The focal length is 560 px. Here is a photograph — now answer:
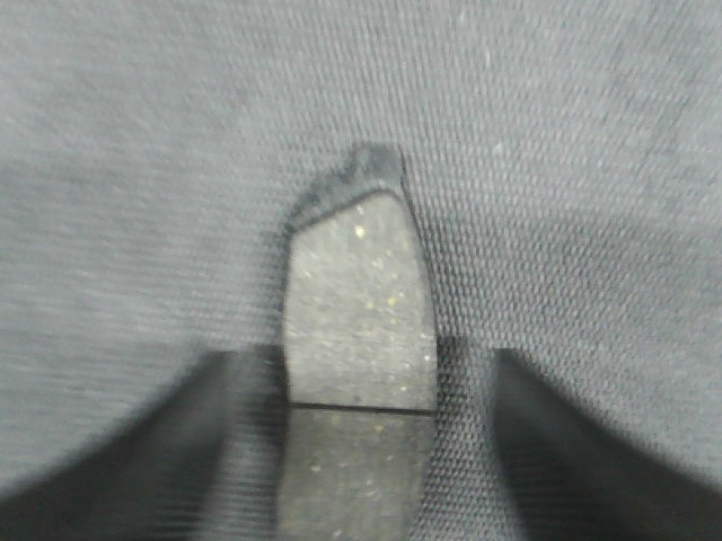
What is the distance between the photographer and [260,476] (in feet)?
0.48

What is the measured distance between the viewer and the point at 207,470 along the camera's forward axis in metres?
0.10

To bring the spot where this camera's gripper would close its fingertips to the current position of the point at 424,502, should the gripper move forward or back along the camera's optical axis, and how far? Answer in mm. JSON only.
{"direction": "forward", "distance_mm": 24}

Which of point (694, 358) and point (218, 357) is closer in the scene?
point (218, 357)

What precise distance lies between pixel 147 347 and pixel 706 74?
0.489ft

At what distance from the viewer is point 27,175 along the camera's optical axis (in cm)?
13.3

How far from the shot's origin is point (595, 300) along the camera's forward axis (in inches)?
5.36

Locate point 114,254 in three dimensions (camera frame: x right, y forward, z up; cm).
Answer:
(-6.0, 13.7, -0.1)

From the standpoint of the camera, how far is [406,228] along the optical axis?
0.12 meters

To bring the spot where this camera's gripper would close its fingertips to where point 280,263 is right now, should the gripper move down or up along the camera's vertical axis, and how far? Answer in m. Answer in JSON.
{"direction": "up", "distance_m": 0.027}

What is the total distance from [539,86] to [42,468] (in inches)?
6.30

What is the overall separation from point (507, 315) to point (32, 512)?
10.5 cm

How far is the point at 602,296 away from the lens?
0.447ft

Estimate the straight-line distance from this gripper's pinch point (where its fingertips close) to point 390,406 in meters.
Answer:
0.01

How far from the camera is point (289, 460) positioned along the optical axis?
0.13 metres

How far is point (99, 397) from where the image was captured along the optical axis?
0.15 metres

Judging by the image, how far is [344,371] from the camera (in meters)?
0.13

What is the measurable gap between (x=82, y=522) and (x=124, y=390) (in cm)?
8.9

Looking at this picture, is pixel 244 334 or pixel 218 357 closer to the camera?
pixel 218 357

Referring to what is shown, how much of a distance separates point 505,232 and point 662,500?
0.253 feet

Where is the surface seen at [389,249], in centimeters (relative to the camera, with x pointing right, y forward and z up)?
(0.5, 8.5, 0.0)

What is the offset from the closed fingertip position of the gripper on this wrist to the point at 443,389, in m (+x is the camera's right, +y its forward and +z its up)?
(0.021, 0.020, -0.005)

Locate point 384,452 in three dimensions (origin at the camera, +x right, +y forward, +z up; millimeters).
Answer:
(6, 133, -48)

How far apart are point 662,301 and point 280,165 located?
0.322ft
